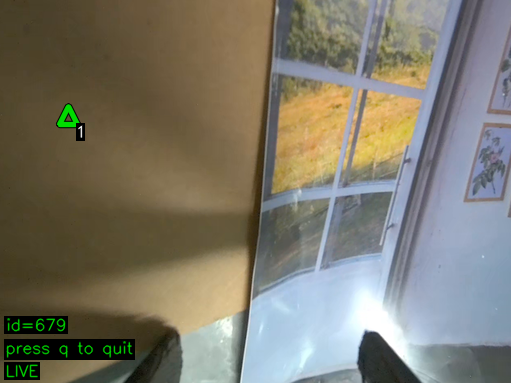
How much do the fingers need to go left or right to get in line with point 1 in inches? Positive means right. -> -1.6
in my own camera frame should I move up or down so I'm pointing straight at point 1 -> up
